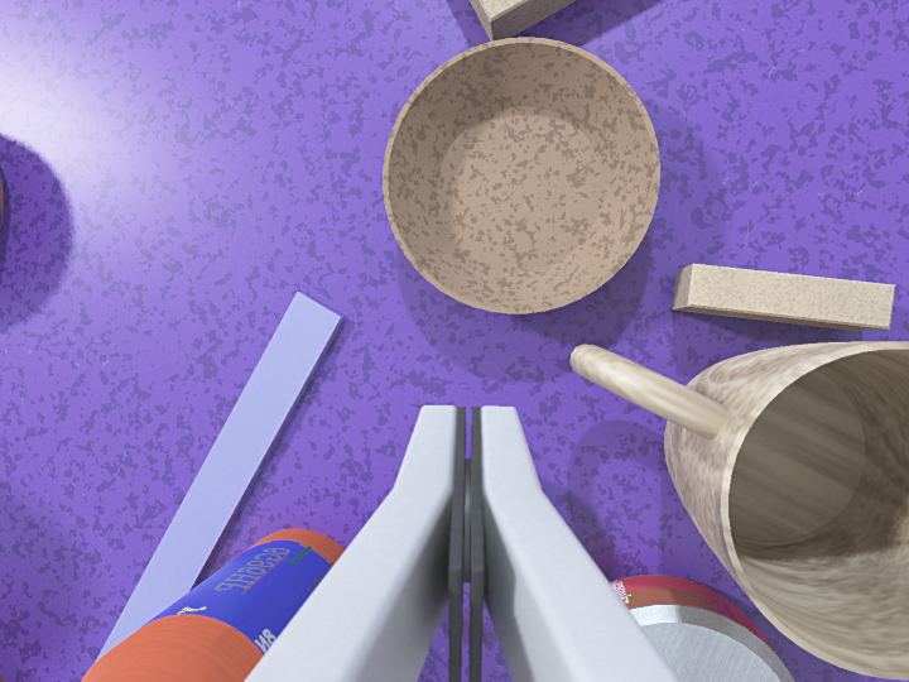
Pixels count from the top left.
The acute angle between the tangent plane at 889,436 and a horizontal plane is 85°.
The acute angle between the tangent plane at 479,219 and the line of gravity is 90°.
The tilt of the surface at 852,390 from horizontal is 83°.
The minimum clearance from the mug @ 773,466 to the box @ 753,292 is 1.0 cm.
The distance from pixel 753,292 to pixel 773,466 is 6.5 cm.
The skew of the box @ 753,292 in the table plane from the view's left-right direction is 7°.
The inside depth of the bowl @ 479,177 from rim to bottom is 2.0 cm.
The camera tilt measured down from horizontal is 83°.
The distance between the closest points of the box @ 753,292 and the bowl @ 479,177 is 1.9 cm.
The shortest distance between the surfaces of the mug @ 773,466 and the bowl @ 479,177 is 1.9 cm.
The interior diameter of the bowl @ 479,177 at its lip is 9.3 cm.
